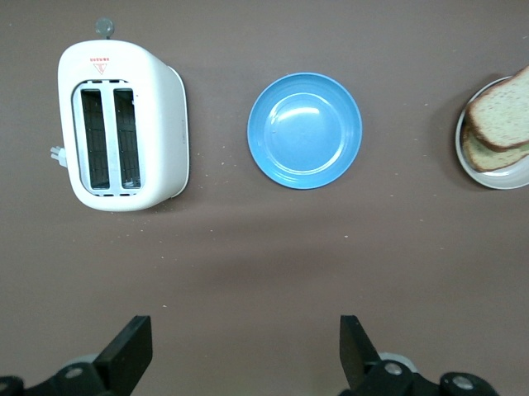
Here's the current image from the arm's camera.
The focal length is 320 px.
> how far is the bread slice at (498, 115) from the blue plate at (306, 120) in real life
I need it in centimeters. Reply in plain English.
The distance from the blue plate at (306, 120) to the bread slice at (498, 115) is 31.5 cm.
> Does the blue plate at (306, 120) stretch wider than 30 cm?
No.
> Is the bread slice at (498, 115) nearer to the camera than the toaster at (124, 154), or the other way round? Reply in plain English.
Weighing the toaster at (124, 154) against the bread slice at (498, 115) for camera distance, the nearer is the toaster.
> Camera distance of the blue plate at (306, 120)? I need it in centimeters. Reply in plain English.
Measured from the camera, the blue plate at (306, 120) is 56.4 cm away.
